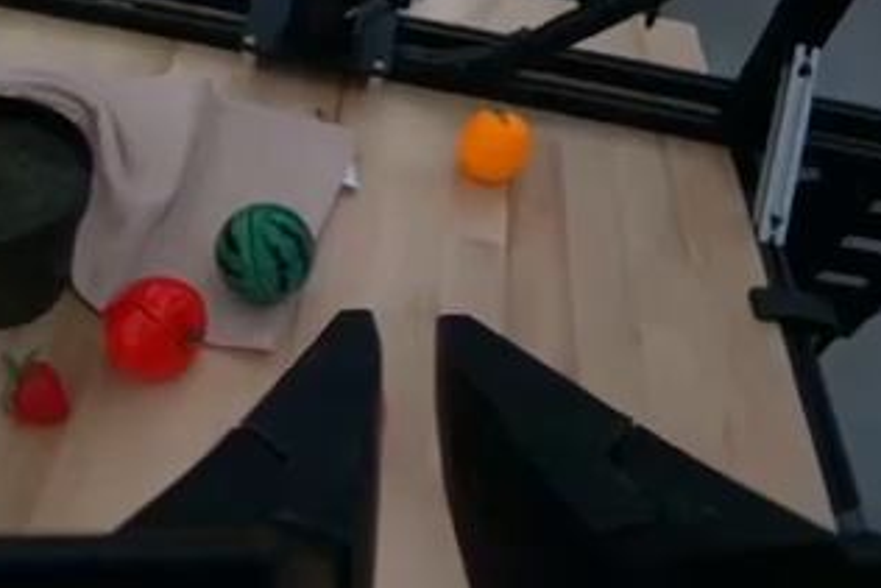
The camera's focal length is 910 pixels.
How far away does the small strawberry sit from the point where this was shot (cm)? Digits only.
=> 49.2
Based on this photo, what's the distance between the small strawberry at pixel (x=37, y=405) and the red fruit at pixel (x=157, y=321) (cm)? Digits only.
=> 7.8
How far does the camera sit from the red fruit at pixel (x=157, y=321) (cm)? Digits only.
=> 50.5
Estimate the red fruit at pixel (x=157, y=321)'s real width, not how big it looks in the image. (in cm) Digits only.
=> 5.6
